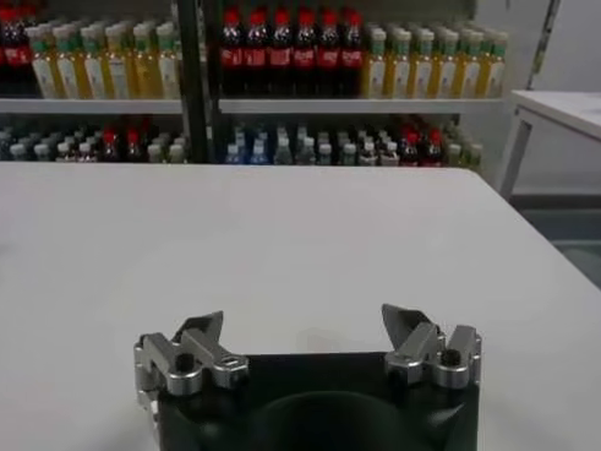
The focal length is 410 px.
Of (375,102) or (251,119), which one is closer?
(375,102)

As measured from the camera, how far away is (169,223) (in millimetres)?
440

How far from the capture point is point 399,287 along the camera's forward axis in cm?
35.8

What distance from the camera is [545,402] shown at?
259 millimetres

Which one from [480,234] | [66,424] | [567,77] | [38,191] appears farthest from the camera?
[567,77]

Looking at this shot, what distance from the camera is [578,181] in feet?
7.18

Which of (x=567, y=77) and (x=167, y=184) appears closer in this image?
(x=167, y=184)

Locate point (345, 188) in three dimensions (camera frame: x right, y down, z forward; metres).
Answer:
(0.058, -0.048, 0.530)

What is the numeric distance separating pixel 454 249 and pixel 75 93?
1234 mm

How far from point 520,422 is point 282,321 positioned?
170 millimetres

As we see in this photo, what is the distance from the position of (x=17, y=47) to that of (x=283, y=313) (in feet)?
4.25

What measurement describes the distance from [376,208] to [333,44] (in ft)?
2.93

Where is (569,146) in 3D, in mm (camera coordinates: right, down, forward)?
(1376, -403, 2084)

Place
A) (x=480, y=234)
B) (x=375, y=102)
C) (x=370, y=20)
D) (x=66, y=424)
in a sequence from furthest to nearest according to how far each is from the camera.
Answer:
(x=370, y=20) → (x=375, y=102) → (x=480, y=234) → (x=66, y=424)

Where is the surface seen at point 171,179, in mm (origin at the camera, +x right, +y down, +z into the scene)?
(-171, -61, 538)

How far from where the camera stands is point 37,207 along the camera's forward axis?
0.46 m

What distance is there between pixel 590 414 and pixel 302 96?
1.14 metres

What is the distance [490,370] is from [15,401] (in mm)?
312

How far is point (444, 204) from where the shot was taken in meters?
0.50

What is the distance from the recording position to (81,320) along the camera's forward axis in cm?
30.9

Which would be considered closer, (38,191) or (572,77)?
(38,191)

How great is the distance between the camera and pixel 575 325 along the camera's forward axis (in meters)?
0.32

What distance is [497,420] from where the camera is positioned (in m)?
0.25
